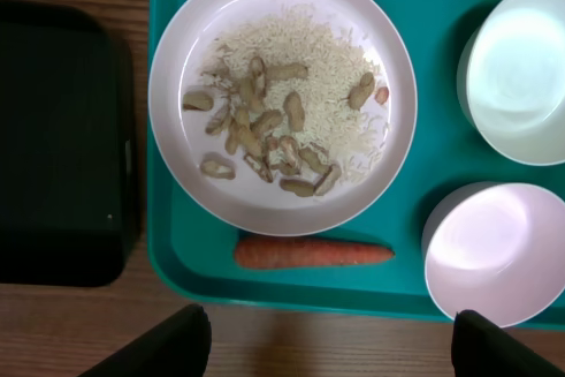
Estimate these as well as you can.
(1) are your jaws right of the orange carrot at pixel (264, 253)?
Solution: Yes.
(2) Measured directly from the gripper's fingertips, is the white bowl at pixel (501, 231) more than 4 inches away?
Solution: Yes.
(3) Say the robot moves its gripper 10 inches forward in the direction it's pointing. Would the fingertips end up past where they'd be level with the orange carrot at pixel (264, 253)?
Solution: Yes.
